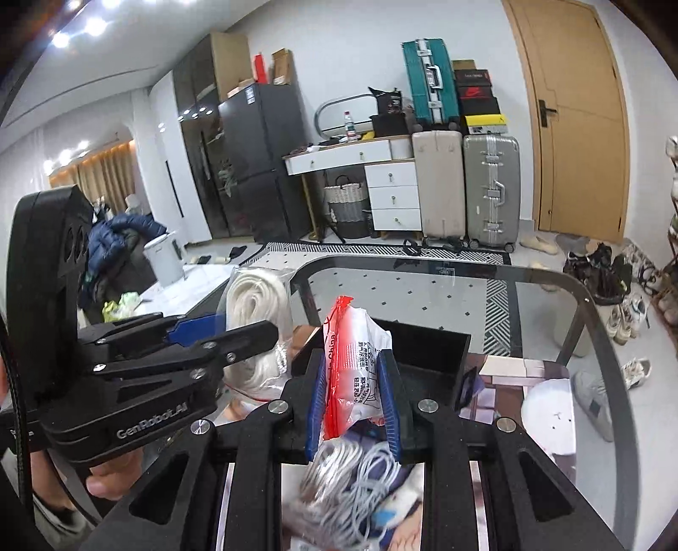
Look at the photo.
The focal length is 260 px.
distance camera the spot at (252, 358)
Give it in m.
Somewhere near 0.160m.
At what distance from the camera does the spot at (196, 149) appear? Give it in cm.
It's about 210.6cm away.
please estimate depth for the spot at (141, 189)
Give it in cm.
Approximately 260.0cm.
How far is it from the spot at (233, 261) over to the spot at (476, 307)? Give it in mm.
I get 1944mm.
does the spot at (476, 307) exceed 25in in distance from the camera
Yes.
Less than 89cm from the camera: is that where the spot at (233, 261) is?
No.
